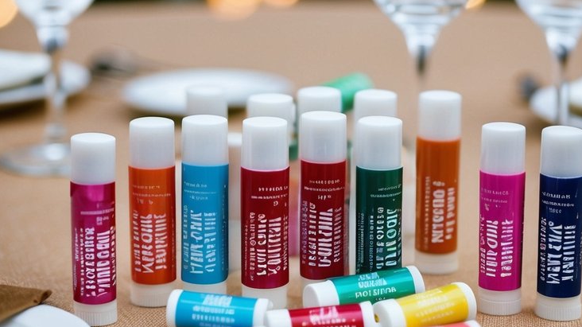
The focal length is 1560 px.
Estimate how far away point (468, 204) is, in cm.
74.2
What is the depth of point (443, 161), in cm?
65.5
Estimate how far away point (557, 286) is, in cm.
60.7
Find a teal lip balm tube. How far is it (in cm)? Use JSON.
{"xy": [378, 193], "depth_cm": 62.5}
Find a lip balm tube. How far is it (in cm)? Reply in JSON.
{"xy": [560, 223], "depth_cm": 60.6}
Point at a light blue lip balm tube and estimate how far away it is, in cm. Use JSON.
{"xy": [204, 203], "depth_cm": 62.0}
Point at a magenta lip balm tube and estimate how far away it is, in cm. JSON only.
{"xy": [502, 218], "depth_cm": 61.4}
